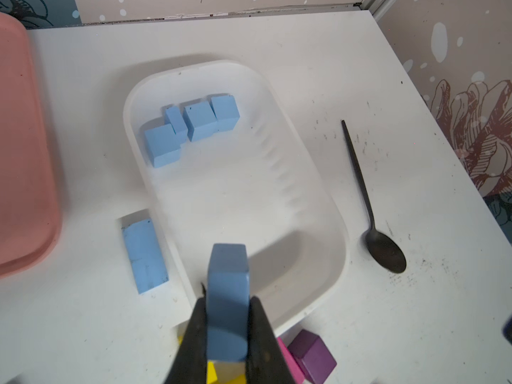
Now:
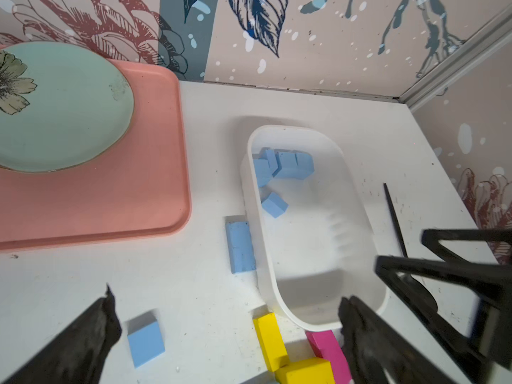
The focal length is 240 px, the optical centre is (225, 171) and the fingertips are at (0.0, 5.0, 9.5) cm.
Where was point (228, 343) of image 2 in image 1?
out of view
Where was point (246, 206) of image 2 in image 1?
[148, 197]
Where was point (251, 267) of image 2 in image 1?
[162, 279]
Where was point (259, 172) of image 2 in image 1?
[158, 147]
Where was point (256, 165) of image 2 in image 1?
[150, 138]
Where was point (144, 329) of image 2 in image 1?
out of view
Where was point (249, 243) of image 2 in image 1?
[156, 247]
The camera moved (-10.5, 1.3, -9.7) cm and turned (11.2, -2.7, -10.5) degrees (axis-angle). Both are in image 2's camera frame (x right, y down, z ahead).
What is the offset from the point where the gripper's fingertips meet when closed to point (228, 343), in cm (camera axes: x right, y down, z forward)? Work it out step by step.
In image 1: out of view, so can't triangulate
Depth: about 27.2 cm
Right of the camera: about 0.3 cm
Down from the camera: about 18.3 cm
From the fingertips = (right, down, depth) - fingertips = (0.3, 18.3, 27.2) - (0.0, 5.0, 9.5) = (0.3, 13.3, 17.7) cm
Would closing now pinch that exact spot? no
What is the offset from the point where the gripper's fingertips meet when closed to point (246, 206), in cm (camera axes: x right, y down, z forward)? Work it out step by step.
In image 1: (148, 197)
Lens distortion: small
Corrected for the turn = (148, 197) rotated by (-11.2, 2.7, 10.5) degrees = (150, 231)
Parallax in x = 150 - 246 = -96 px
Pixels from centre = 150 - 225 = -75 px
Depth = (focal length * move right - pixels from centre * move ahead) / parallax = (240 * (-10.5) - (-75) * (-9.7)) / (-96) = (-2520 - 727.5) / (-96) = -3247.5 / (-96) = 33.8 cm
Right of the camera: about 2.9 cm
Down from the camera: about 4.6 cm
From the fingertips = (right, down, depth) - fingertips = (2.9, 4.6, 33.8) - (0.0, 5.0, 9.5) = (2.9, -0.4, 24.3) cm
Would closing now pinch that exact spot? no
